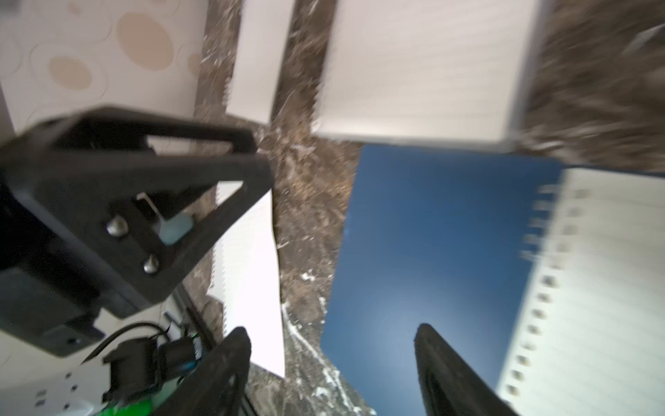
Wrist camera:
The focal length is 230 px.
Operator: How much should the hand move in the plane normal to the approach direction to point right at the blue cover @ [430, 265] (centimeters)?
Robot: right: 7.7 centimeters, down: 3.2 centimeters
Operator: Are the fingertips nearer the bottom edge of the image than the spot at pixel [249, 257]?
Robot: yes
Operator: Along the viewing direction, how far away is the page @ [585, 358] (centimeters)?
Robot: 12.6 centimeters
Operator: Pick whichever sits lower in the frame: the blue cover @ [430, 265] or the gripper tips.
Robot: the gripper tips
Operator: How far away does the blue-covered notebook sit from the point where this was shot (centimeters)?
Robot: 15.0 centimeters
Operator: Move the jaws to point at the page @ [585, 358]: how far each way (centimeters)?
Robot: right: 13.8 centimeters, down: 3.8 centimeters
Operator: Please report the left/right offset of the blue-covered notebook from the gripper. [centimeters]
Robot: right: 11.4 centimeters
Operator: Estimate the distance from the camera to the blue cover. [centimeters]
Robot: 18.3 centimeters
